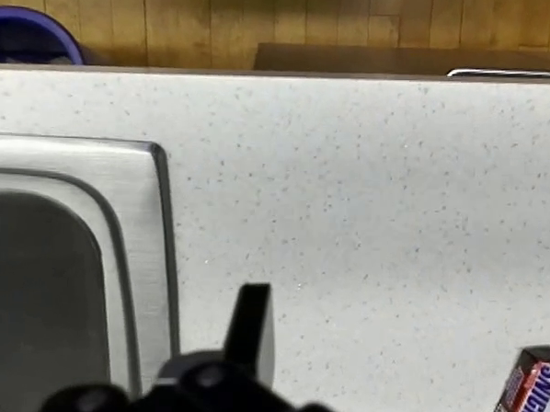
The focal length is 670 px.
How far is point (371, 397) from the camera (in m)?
0.507
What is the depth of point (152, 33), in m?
1.228
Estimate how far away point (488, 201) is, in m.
0.463
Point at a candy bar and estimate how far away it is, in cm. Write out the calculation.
Pixel: (526, 404)
Opposite edges: (504, 389), (543, 411)
Size in the image = sqrt((543 - 504)^2 + (411 - 389)^2) = 45 px
Actual size: about 3.1 cm
Distance from the camera = focal length * actual size / size in the image = 670 * 3.1 / 45 = 46.2 cm
